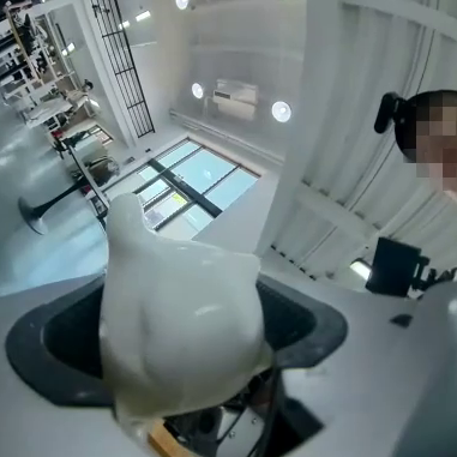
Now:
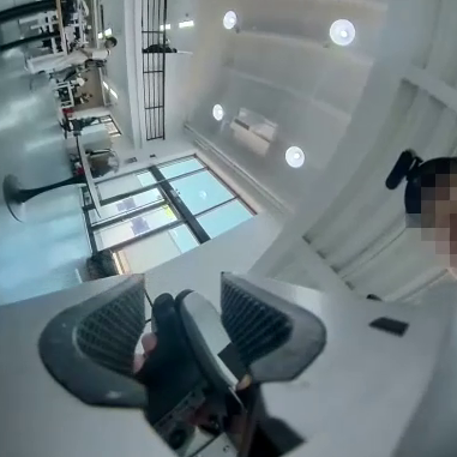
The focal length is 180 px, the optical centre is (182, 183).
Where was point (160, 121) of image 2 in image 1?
[145, 116]
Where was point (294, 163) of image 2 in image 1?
[282, 118]
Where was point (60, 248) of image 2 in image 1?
[88, 258]
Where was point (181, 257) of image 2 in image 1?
[199, 234]
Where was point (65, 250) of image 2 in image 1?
[92, 258]
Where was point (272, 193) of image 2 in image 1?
[271, 153]
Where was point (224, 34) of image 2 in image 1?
[181, 14]
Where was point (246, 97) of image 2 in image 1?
[219, 69]
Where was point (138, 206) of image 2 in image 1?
[148, 200]
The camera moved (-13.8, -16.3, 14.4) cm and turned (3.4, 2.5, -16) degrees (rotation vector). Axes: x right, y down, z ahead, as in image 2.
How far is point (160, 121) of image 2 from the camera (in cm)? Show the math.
In image 1: (145, 116)
Lens distortion: small
Without the rotation = (145, 116) rotated by (-3.4, -2.5, 16) degrees = (156, 119)
Disparity in x = 156 - 160 = -4 px, too small to triangulate
Depth by eye ~ 636.8 cm
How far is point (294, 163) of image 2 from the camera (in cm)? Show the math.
In image 1: (282, 118)
Lens distortion: too large to triangulate
Depth by eye ~ 396.3 cm
